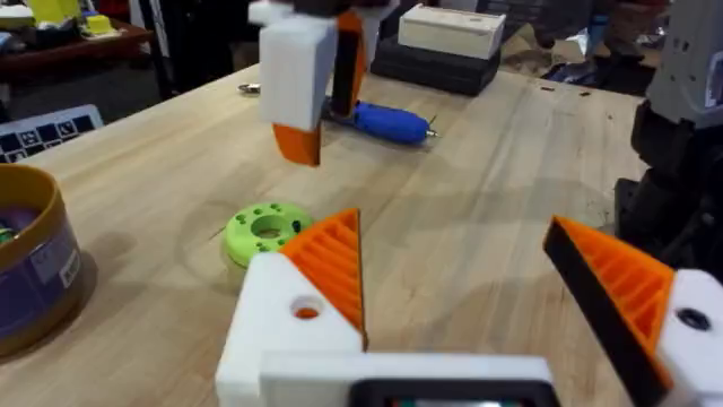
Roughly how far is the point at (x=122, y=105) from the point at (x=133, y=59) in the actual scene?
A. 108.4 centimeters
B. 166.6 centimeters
A
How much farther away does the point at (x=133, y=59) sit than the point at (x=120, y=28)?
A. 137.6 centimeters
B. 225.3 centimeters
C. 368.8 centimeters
B
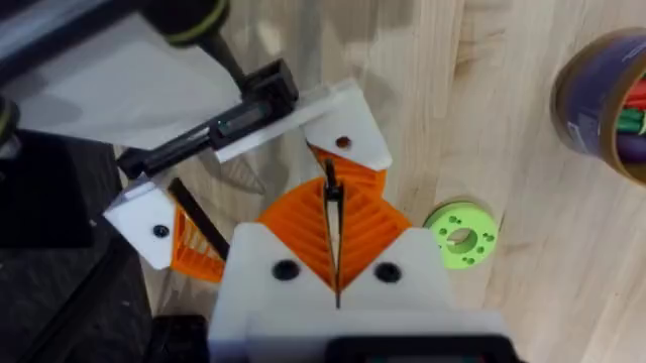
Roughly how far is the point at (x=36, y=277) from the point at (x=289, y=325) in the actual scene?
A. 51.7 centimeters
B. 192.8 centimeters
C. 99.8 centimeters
B
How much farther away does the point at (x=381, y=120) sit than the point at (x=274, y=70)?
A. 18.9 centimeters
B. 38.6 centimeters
A
